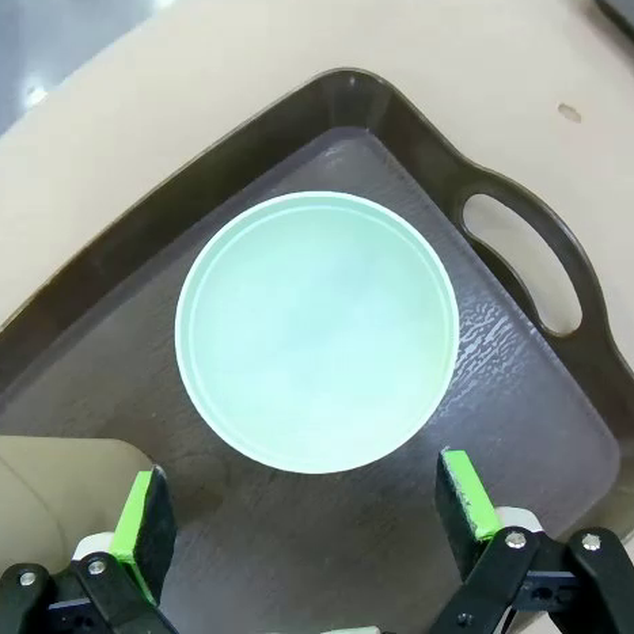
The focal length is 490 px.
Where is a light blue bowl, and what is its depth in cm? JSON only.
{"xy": [318, 314], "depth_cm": 23.5}
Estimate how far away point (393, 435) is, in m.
0.185
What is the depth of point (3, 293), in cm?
26.7
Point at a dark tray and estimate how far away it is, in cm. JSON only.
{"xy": [281, 551], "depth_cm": 23.0}
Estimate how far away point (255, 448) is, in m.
0.184
